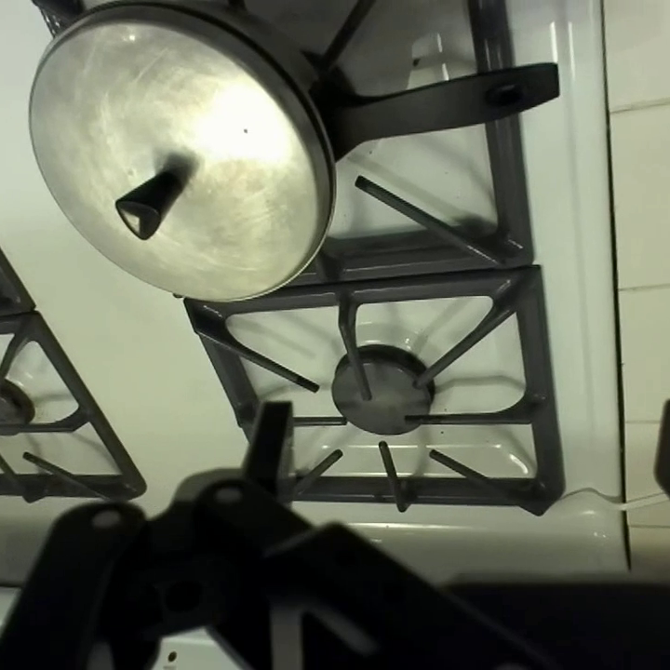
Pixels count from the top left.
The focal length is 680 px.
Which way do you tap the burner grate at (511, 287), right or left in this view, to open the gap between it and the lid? right
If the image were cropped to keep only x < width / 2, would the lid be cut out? no
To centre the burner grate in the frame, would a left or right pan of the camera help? right
